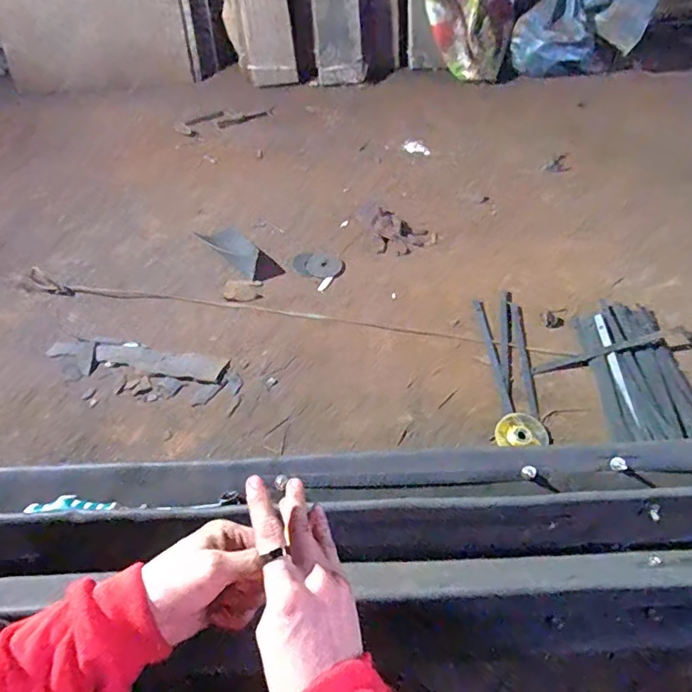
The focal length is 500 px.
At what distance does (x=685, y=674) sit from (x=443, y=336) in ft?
2.199

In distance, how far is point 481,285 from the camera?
1171mm

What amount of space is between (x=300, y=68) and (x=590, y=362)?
4.828 ft

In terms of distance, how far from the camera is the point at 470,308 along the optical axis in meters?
1.130

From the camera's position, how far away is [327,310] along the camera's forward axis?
1.152 m

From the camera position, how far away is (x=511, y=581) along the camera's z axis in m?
0.502

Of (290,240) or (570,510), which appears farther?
(290,240)

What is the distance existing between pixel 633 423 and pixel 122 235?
4.197 feet

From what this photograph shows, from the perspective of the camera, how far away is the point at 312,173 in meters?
1.504

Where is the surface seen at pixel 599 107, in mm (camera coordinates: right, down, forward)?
(880, -828, 1726)

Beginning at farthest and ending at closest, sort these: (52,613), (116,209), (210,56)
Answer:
(210,56) > (116,209) > (52,613)

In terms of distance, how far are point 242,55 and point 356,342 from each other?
4.315ft

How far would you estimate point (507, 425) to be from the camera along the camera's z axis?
938 mm

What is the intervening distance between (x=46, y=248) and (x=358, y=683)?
1.319 m

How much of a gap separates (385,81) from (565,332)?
4.214 ft

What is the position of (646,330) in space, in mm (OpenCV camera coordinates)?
(649, -35, 1075)

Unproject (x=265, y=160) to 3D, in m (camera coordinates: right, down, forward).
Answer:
(-0.244, -0.564, 1.522)

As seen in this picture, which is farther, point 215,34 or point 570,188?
point 215,34

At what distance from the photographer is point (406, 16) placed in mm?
1844

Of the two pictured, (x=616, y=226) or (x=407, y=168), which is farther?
(x=407, y=168)

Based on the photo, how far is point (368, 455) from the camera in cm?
60.3

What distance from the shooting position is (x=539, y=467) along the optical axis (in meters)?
0.593

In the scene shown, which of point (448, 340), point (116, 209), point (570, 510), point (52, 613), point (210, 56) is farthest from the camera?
point (210, 56)
